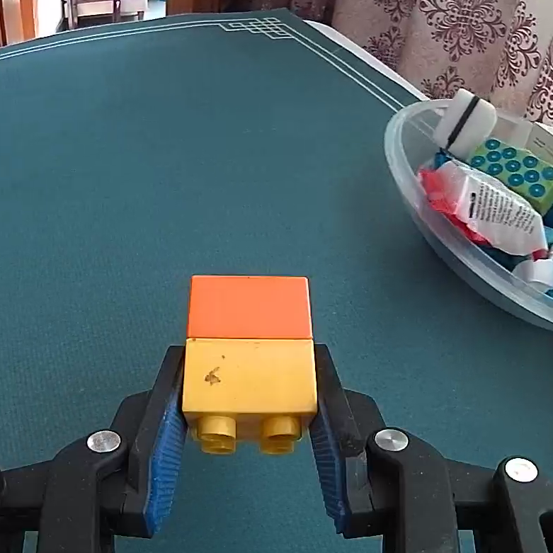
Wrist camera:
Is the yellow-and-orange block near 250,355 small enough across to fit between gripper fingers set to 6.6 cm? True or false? true
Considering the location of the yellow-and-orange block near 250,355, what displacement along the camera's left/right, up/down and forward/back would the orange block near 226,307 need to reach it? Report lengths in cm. right by 0.6 cm, down by 1.0 cm, back by 0.8 cm
